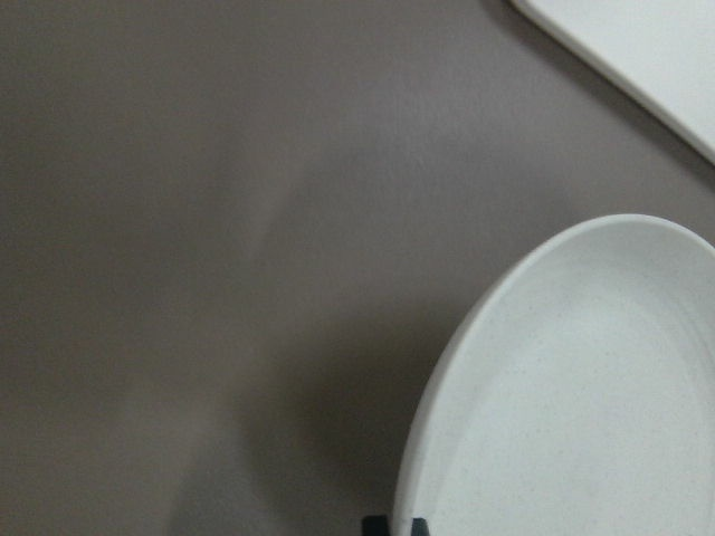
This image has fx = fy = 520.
Prompt: Of point x=356, y=317 and point x=545, y=35, which has the smaller depth?
Response: point x=356, y=317

Prompt: Which is nearer to us in this shot, point x=705, y=486 or point x=146, y=217?
Response: point x=146, y=217

Prompt: Please determine whether point x=6, y=390 is closer to the camera than point x=343, y=374. Answer yes or no.
Response: yes

Prompt: Camera distance of point x=301, y=284? Report lengths in cm.
Response: 20.5cm

Prompt: Find the distance between point x=146, y=217 and point x=356, y=317. Report lengths in cm.
Response: 8.9cm

Prompt: If you stretched a string from point x=6, y=390 straight to point x=705, y=486, how long would it be? Report lengths in cm.
Response: 27.8cm

